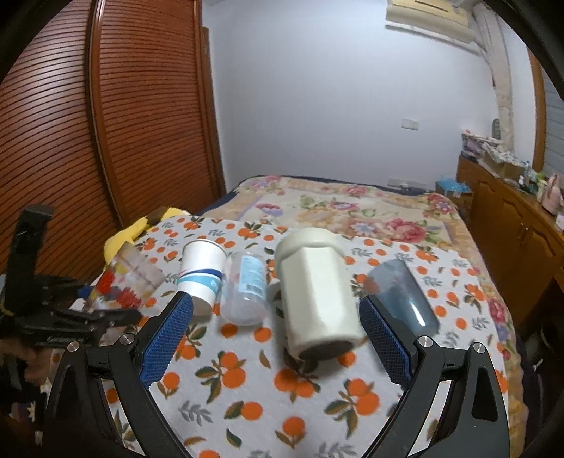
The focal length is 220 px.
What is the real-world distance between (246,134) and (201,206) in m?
1.21

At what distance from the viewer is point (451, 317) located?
0.692ft

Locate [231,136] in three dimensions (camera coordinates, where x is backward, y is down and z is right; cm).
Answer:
(-213.0, -103.4, -48.9)

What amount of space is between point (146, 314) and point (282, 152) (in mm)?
2063

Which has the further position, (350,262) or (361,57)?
(361,57)

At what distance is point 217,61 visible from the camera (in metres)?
1.67

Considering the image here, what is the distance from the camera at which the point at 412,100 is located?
4.560 ft

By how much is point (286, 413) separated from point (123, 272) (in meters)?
0.21

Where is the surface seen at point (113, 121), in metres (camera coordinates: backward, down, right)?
(-0.572, -0.431, -0.626)

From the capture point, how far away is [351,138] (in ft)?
5.90

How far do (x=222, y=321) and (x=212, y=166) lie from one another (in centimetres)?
120.8

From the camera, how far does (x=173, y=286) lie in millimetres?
303

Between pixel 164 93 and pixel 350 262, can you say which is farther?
pixel 164 93

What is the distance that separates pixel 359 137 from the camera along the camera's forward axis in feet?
5.80

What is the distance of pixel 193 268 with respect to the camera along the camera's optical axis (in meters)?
0.25

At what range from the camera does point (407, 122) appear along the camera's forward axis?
1.53 metres

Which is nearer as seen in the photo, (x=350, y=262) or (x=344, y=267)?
(x=344, y=267)

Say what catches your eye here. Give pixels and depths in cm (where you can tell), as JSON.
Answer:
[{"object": "cloth-covered table", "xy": [247, 388], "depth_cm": 17.8}, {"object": "wooden cabinet", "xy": [511, 226]}, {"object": "clear plastic cup", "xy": [247, 289]}, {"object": "blue-grey cup", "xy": [405, 292], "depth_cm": 19.4}, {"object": "paper cup", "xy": [203, 271], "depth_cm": 25.3}, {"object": "cream mug", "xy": [317, 299], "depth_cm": 18.7}]
